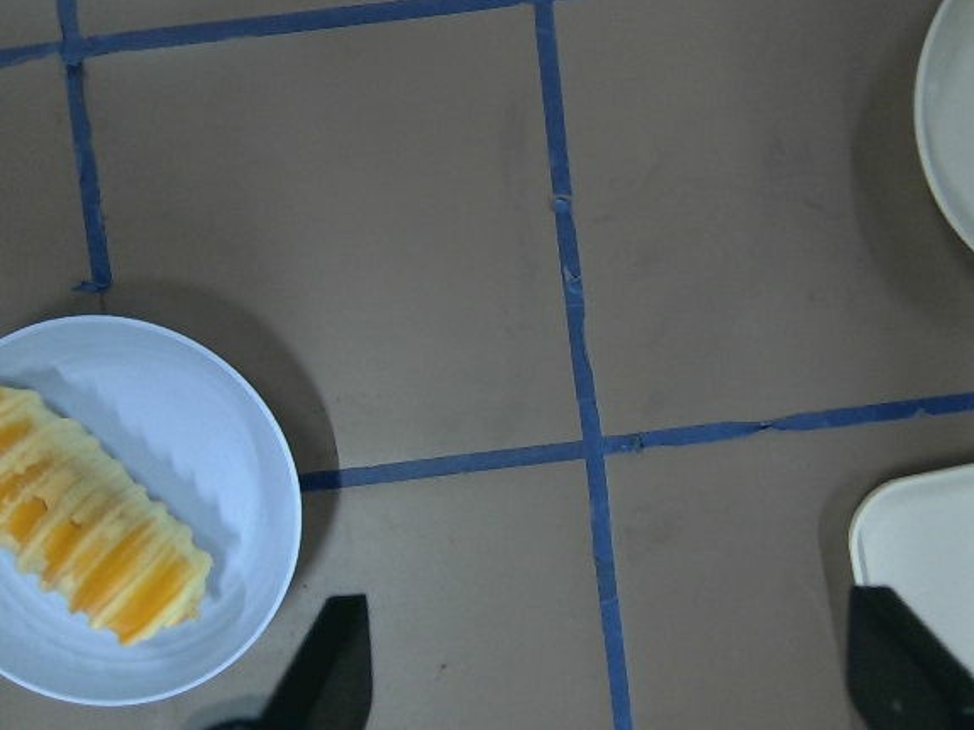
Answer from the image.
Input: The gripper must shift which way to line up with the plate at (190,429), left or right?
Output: Left.
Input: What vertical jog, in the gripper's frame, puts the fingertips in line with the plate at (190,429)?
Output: Shift 2.6 cm down.
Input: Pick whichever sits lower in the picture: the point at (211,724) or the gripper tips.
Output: In the picture, the point at (211,724) appears lower than the gripper tips.
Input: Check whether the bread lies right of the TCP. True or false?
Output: false
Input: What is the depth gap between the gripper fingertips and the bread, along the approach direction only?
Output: Around 20.9 cm forward.
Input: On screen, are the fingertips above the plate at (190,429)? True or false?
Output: False.
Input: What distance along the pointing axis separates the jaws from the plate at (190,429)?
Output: Still 25.4 cm.
